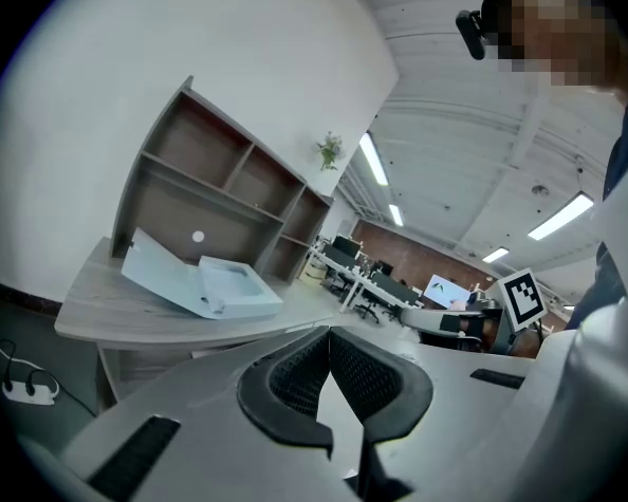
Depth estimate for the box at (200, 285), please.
1.7 ft.
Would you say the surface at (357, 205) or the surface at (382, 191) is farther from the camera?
The surface at (357, 205) is the farther one.
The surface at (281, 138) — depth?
Its depth is about 2.2 ft.
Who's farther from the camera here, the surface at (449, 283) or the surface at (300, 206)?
The surface at (449, 283) lies farther out.
